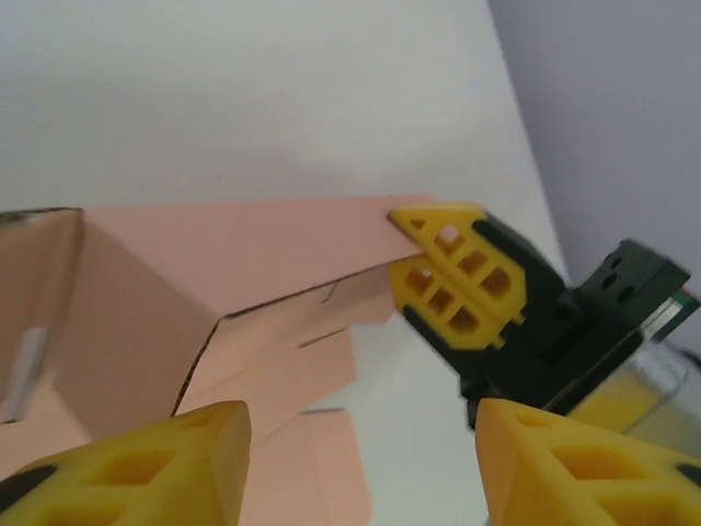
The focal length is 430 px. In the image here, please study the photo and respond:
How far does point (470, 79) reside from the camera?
48.7cm

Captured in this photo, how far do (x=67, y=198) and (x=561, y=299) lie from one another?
20.2 cm

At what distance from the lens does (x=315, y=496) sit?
0.25 m

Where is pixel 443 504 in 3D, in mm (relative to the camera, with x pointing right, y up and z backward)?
(77, -194, -342)

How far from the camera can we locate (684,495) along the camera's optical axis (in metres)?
0.06

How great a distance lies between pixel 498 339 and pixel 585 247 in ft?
1.69

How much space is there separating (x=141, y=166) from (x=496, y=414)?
7.42 inches

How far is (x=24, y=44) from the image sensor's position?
17.2cm

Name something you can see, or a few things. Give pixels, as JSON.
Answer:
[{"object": "paper box", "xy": [219, 285]}]

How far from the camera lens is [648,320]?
14.4 cm

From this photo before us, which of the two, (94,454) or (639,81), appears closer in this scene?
(94,454)

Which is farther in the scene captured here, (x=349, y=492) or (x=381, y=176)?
(x=381, y=176)

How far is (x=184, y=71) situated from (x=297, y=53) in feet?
0.30

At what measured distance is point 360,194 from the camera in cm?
31.6

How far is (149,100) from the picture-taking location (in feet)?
0.68

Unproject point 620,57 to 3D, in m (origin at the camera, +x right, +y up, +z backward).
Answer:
(0.311, 0.234, -0.484)

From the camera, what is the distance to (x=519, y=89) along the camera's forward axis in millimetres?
572

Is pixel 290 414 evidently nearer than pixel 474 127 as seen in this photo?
Yes
